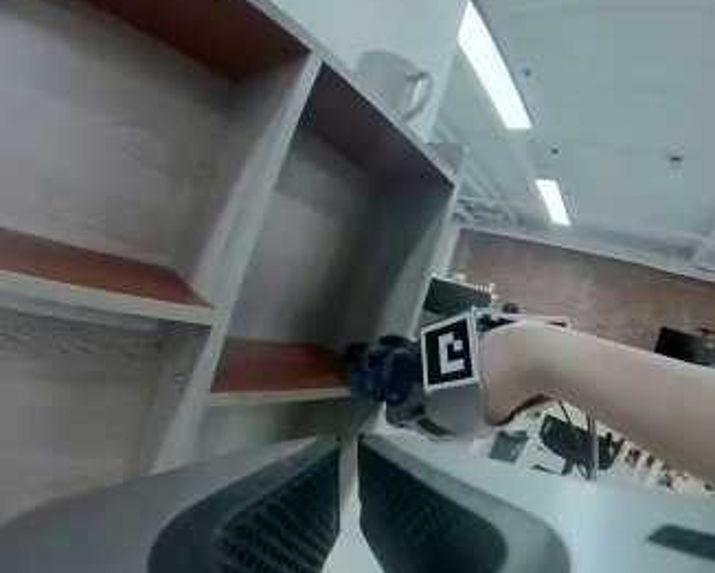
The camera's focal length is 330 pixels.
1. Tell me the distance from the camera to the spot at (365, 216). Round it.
49 centimetres
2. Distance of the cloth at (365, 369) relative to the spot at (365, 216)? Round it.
24 centimetres
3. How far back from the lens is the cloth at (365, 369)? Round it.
36 centimetres
